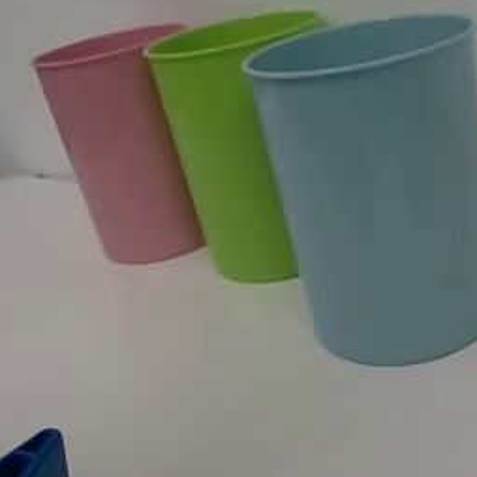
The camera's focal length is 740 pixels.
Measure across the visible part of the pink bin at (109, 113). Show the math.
Real span ≈ 26.2 cm
Opposite edges: (105, 35), (150, 260)
Apparent span = √((150 − 105)² + (260 − 35)²) = 229 px
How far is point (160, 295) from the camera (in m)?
0.718
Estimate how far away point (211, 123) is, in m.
0.636
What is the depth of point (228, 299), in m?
0.685
